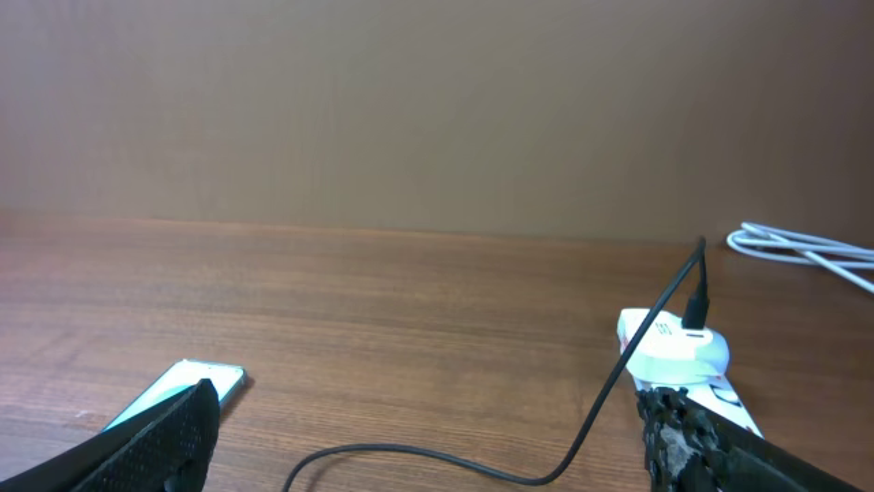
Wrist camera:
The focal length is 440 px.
1. you're the gripper. is the phone located at column 186, row 371 less than 30 in from your fingertips? (yes/no)
yes
